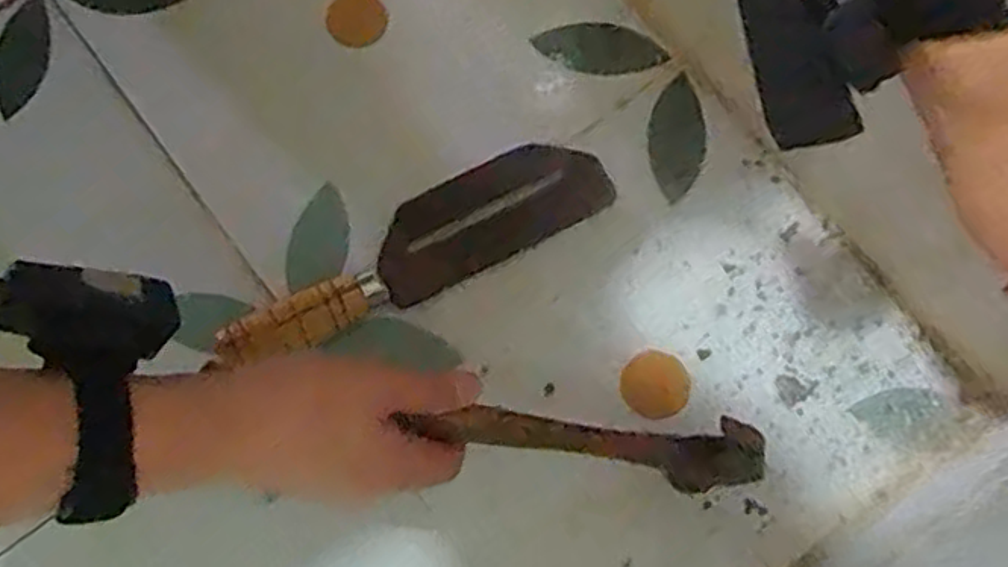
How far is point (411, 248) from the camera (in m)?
0.510
